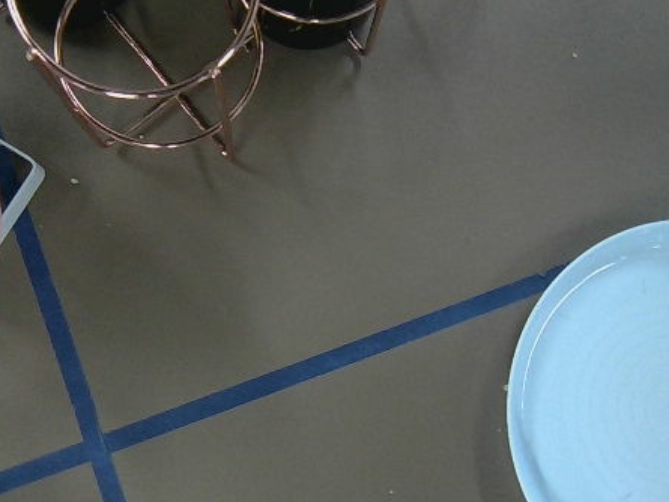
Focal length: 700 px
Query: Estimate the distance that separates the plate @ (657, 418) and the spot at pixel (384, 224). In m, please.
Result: ~0.167 m
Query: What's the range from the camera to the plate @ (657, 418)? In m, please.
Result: ~0.354 m
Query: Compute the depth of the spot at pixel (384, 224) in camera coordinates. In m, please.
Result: ~0.353 m
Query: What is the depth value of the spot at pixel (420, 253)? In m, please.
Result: ~0.353 m
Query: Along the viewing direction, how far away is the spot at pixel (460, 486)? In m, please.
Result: ~0.339 m
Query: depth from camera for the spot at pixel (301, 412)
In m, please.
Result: ~0.335 m
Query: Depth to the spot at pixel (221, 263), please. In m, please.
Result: ~0.341 m
